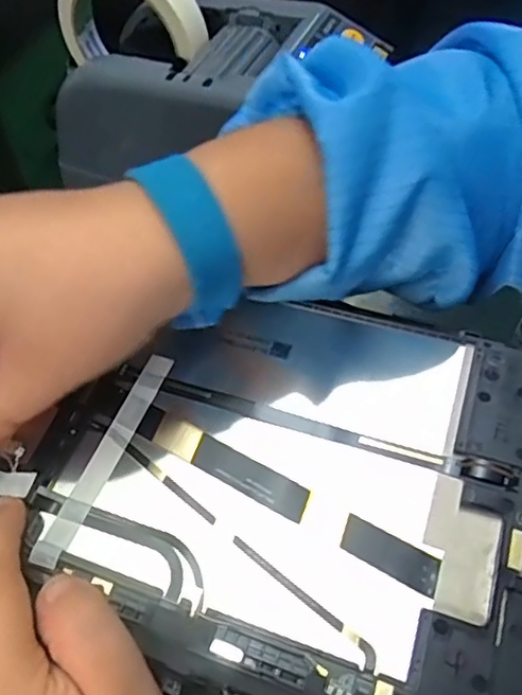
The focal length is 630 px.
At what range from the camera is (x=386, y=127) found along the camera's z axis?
21.8cm

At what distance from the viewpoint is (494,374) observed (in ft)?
0.806

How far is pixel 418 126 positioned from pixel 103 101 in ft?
0.779

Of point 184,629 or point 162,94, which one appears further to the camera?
point 162,94

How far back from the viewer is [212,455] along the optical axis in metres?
0.233

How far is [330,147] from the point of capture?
0.208 metres

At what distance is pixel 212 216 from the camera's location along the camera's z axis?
0.200 m

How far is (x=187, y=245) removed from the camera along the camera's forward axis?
197 millimetres

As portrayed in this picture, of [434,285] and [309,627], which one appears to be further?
[434,285]

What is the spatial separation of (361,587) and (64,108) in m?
0.352

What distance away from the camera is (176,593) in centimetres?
20.3

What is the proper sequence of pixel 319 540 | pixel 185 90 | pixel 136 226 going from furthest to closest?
pixel 185 90 → pixel 319 540 → pixel 136 226

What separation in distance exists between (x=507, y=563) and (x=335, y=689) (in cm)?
6.9

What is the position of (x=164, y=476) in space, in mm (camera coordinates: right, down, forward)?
(-36, 48, 229)

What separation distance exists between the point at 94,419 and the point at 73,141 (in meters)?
0.258

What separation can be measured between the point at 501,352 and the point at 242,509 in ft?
0.385

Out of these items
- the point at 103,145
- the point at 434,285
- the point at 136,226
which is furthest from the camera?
the point at 103,145

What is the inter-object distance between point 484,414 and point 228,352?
102 mm

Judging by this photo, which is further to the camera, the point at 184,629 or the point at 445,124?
the point at 445,124

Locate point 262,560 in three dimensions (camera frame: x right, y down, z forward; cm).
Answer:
(0.0, 7.2, 21.0)

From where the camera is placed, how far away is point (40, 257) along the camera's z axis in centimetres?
18.8

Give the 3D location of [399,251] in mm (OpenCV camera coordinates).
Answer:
(53, -37, 251)

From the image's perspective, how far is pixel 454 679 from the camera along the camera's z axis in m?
0.185
